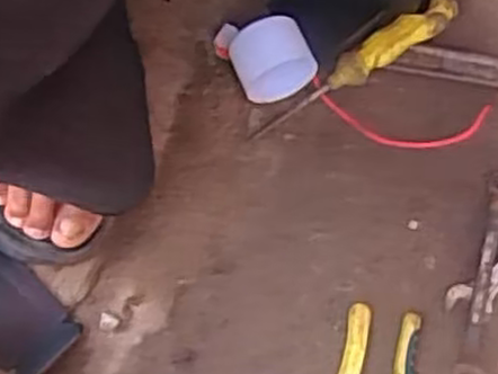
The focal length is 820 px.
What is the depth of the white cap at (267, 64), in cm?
64.1
